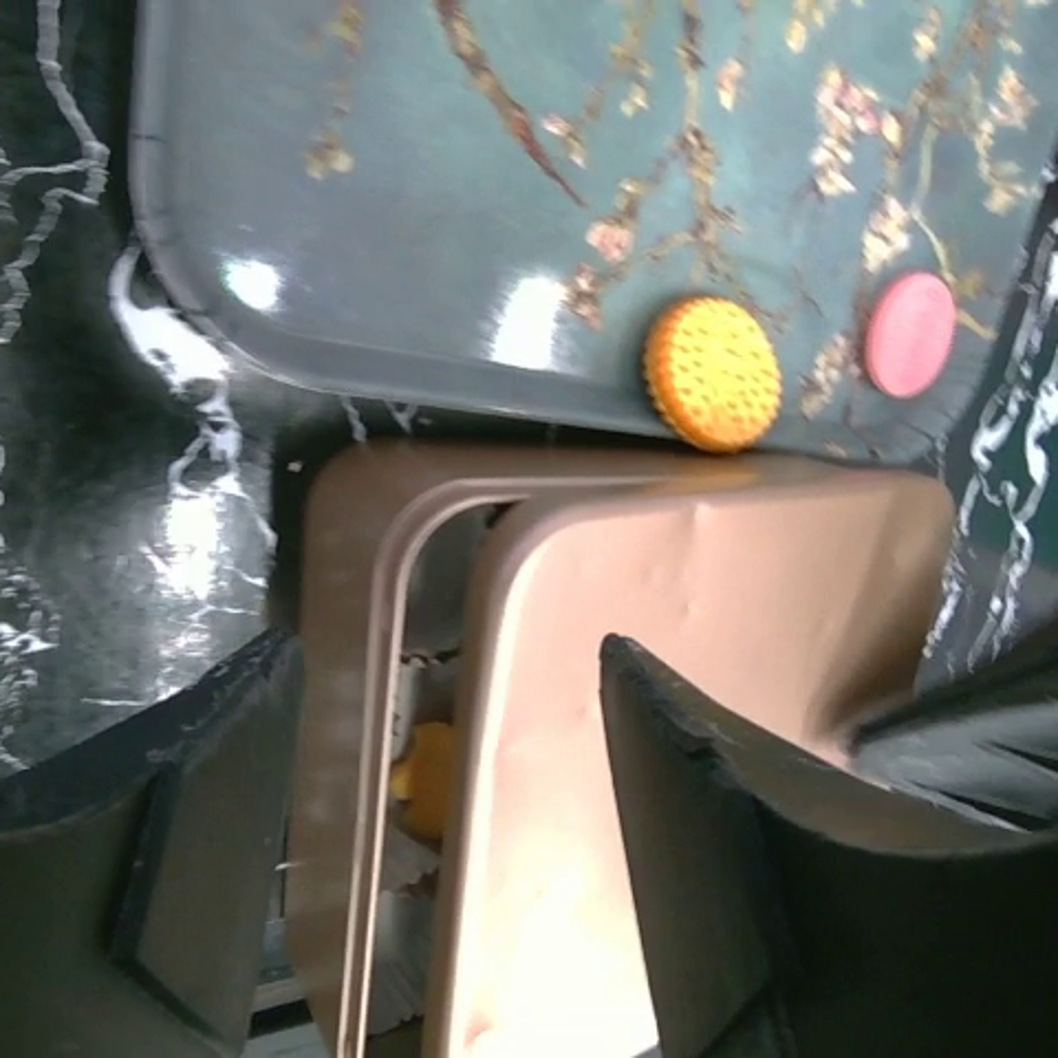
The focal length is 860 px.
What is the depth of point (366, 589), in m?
0.196
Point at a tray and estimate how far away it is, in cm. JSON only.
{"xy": [446, 203], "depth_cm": 22.3}
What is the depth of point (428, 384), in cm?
22.5
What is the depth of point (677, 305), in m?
0.261
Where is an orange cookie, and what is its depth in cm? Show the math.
Position in the image: (710, 362)
Edges: (714, 298), (714, 450)
Size in the image = 450 - 298 = 152 px
Physical size ≈ 4.7 cm
Depth = focal length × physical size / size in the image = 860 × 4.7 / 152 = 26.6 cm
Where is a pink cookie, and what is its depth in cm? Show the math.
Position in the image: (915, 314)
Edges: (898, 397), (923, 274)
Size in the image = √((923 - 898)² + (397 - 274)²) = 126 px
Physical size ≈ 4.5 cm
Depth = focal length × physical size / size in the image = 860 × 4.5 / 126 = 30.7 cm
